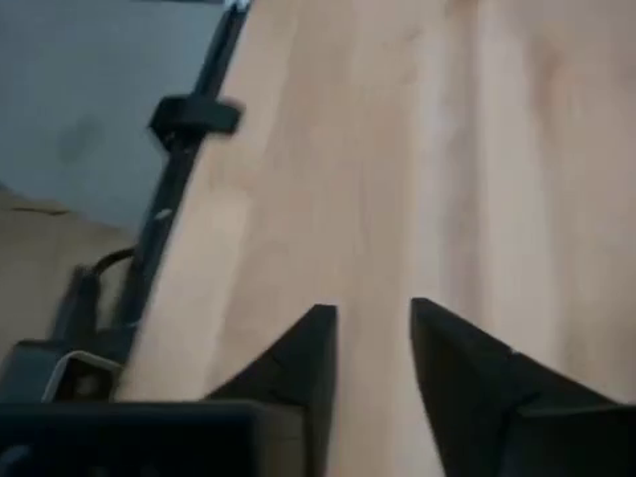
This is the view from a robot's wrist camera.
The spot at (265, 206) sits 268 millimetres from the camera.
The spot at (379, 101) sits 301 millimetres from the camera.
When the spot at (363, 278) and the spot at (341, 100) are compared by camera distance, the farther is the spot at (341, 100).
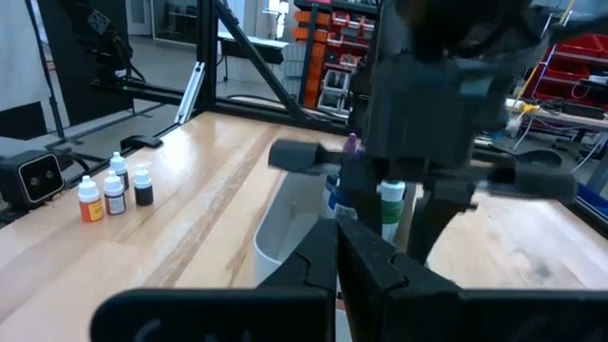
The spot at (173, 134) sits 564 millimetres from the camera.
The spot at (216, 218) sits 359 millimetres from the camera.
When the spot at (180, 259) and the spot at (157, 95) are compared by camera distance, the farther is the spot at (157, 95).
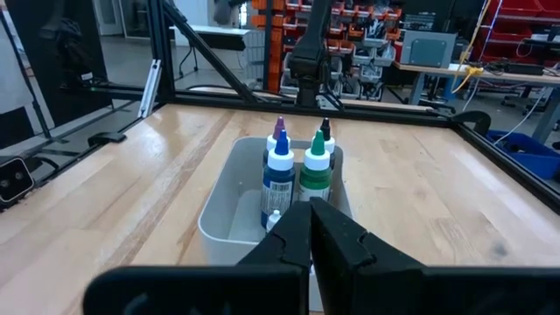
The spot at (94, 28) sits 2578 millimetres from the camera.
The spot at (319, 61) sits 651 millimetres from the camera.
When the spot at (445, 201) and the spot at (536, 101) are compared by camera distance, the farther is the spot at (536, 101).
